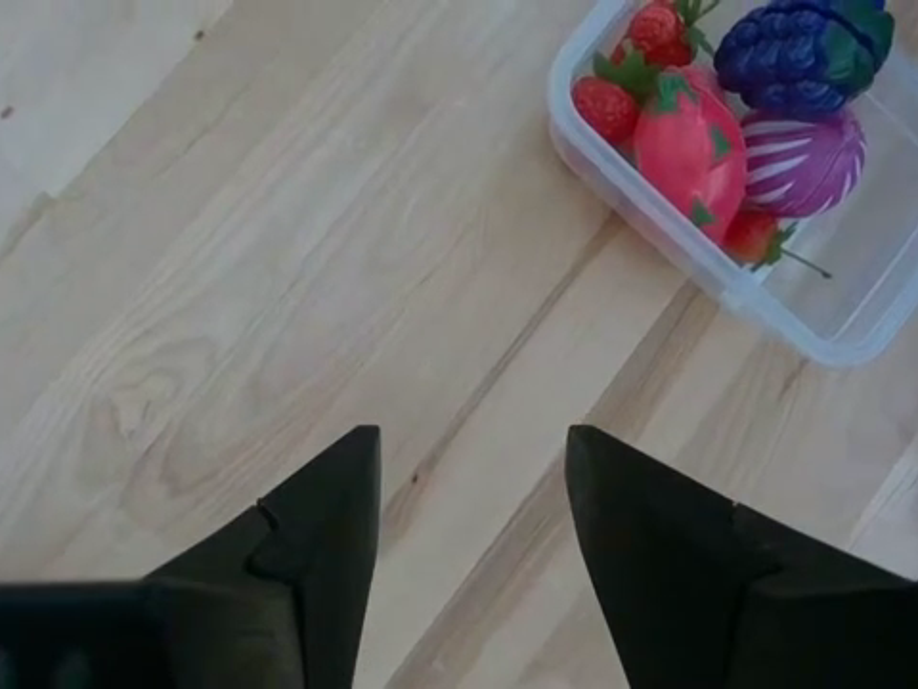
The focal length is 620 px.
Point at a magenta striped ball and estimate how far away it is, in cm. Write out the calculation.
Position in the image: (804, 161)
Edges: (804, 121), (804, 217)
Size in pixels = 217 - 121 = 96 px
True size ≈ 3.9 cm
Distance from the camera = focal length · true size / size in pixels = 620 · 3.9 / 96 = 25.2 cm
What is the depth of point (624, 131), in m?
0.254
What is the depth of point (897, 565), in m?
0.296
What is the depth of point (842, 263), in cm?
29.3
